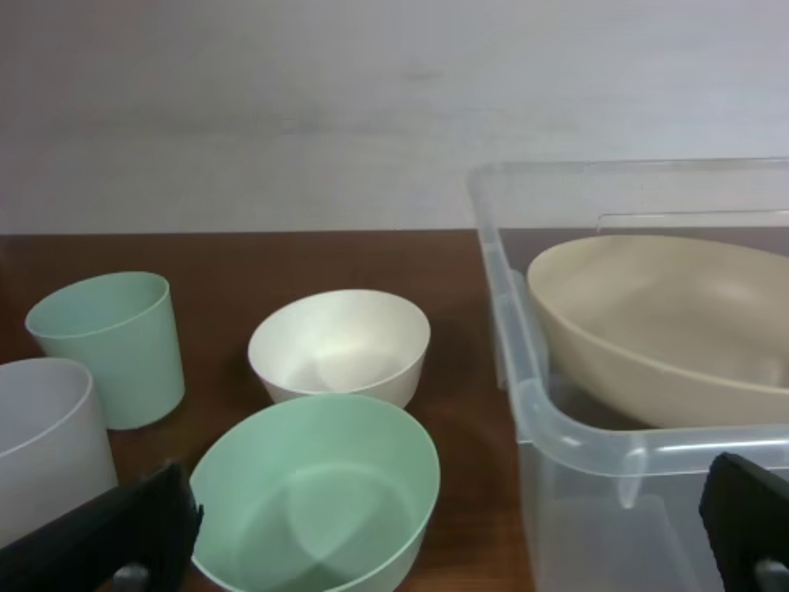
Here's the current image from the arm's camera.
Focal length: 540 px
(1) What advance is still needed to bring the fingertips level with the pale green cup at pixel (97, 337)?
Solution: 188 millimetres
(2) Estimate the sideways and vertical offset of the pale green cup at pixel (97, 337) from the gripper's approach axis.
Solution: Left 203 millimetres, then down 80 millimetres
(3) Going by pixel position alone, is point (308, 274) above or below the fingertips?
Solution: Above
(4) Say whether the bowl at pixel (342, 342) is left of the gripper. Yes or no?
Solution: Yes
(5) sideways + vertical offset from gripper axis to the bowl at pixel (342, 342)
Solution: Left 86 millimetres, then down 137 millimetres
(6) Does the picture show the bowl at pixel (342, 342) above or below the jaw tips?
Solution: Above
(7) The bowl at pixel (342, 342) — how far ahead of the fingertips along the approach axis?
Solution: 277 millimetres
